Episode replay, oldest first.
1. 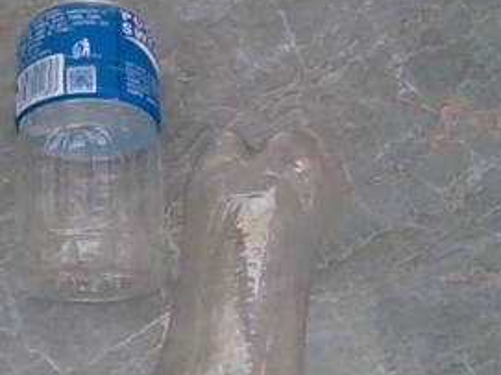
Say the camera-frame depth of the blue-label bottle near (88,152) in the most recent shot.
28.2 centimeters
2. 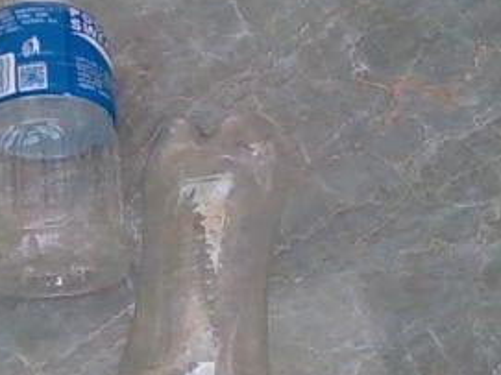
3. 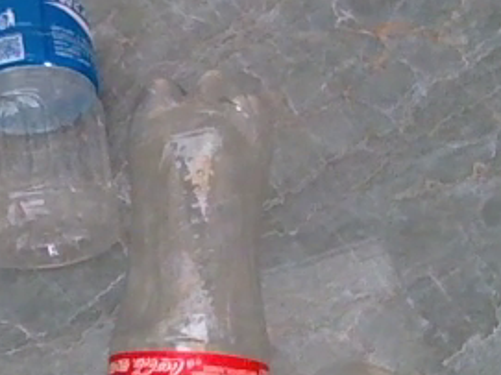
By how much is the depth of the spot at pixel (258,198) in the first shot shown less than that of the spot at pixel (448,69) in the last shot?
8.6 centimeters
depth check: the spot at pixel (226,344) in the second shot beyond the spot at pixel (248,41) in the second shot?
No
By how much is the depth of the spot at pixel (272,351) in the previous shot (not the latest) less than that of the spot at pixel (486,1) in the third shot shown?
6.4 centimeters
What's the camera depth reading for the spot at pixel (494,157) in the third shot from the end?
37.2 centimeters
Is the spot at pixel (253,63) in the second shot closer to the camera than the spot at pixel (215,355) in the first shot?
No
